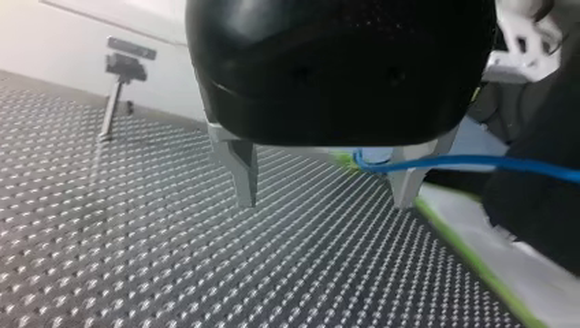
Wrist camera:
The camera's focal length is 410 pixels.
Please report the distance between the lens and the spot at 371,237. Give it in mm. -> Roughly 606 millimetres.
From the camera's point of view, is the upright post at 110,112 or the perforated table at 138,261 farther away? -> I think the upright post.
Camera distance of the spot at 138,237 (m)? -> 0.402 metres, roughly.
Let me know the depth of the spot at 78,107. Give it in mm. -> 606 millimetres or so.
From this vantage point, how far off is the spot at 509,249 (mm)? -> I'd estimate 853 millimetres.
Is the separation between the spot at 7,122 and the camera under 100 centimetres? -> yes
